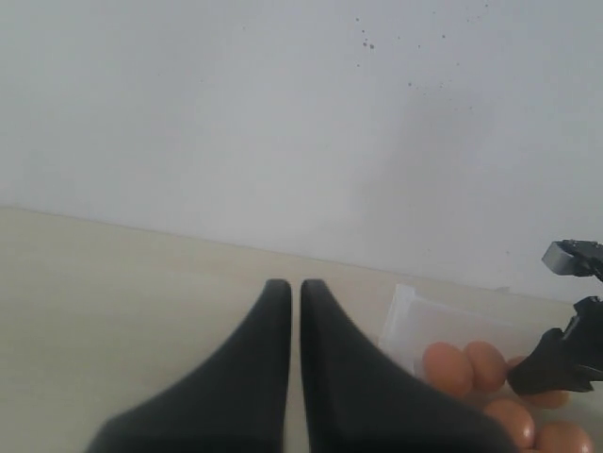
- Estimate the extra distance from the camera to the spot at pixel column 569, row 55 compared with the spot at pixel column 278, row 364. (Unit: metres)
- about 0.423 m
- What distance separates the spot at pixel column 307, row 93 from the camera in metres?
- about 0.549 m
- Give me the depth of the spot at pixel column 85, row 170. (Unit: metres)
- about 0.628 m
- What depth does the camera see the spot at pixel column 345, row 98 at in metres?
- about 0.546 m
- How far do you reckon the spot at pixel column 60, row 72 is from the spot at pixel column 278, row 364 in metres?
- about 0.611 m
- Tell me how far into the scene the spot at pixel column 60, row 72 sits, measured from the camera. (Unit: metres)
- about 0.579 m
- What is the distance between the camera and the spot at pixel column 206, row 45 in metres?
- about 0.543 m
